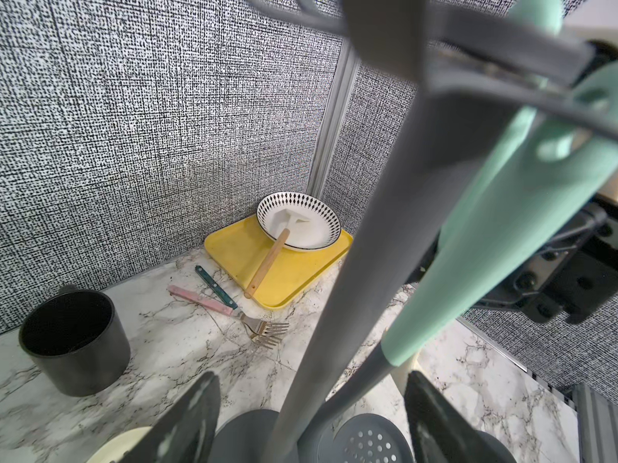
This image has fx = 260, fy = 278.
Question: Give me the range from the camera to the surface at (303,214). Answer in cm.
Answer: 63.8

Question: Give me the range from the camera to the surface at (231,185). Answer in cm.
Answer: 53.2

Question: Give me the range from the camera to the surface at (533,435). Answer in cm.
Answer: 41.0

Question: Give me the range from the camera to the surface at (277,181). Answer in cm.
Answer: 63.8

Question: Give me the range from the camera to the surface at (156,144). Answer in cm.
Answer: 38.6

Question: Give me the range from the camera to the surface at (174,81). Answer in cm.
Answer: 36.3

